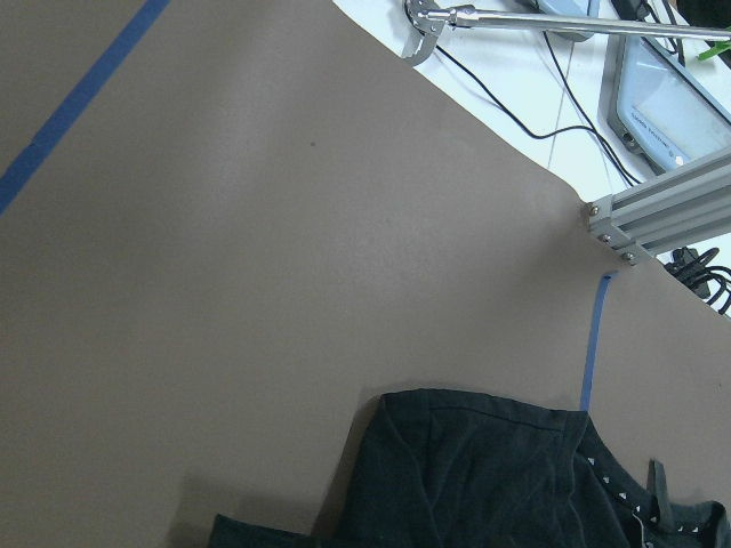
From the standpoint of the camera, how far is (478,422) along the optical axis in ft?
1.14

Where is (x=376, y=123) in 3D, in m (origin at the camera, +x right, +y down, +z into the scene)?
(0.007, -0.109, 0.379)

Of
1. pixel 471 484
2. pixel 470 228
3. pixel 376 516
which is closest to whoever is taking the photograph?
pixel 376 516

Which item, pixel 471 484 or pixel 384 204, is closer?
pixel 471 484

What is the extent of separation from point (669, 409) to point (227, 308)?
40.0cm

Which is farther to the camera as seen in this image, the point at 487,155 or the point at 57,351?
the point at 487,155

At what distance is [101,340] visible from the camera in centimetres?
25.3

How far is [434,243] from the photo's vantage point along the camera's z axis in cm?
37.8

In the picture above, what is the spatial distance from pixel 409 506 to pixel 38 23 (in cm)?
32.8

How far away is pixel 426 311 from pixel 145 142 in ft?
0.66

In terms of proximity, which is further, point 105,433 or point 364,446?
point 364,446

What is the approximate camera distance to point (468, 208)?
0.40 meters

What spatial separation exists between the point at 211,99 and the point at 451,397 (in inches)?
9.32

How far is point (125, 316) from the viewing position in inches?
10.29

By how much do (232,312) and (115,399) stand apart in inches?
2.81

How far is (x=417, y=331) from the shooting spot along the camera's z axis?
351mm

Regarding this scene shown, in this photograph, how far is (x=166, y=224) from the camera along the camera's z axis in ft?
0.93

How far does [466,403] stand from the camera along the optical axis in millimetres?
347

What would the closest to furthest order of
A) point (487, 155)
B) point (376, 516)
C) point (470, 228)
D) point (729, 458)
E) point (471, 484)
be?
1. point (376, 516)
2. point (471, 484)
3. point (470, 228)
4. point (487, 155)
5. point (729, 458)

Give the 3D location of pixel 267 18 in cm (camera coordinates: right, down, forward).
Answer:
(-6.5, -17.2, 35.4)

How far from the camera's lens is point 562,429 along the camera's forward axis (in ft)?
1.25

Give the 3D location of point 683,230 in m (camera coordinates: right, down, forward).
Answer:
(0.257, -0.038, 0.430)

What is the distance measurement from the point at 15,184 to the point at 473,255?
0.937 ft
